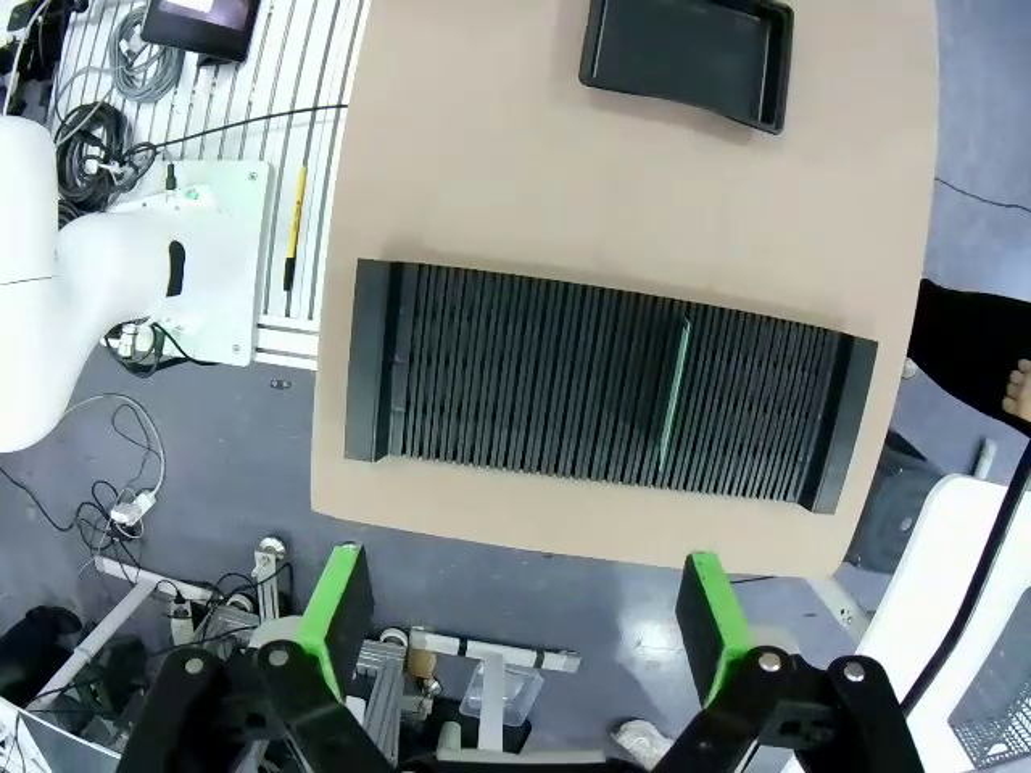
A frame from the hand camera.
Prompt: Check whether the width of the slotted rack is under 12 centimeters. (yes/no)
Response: no

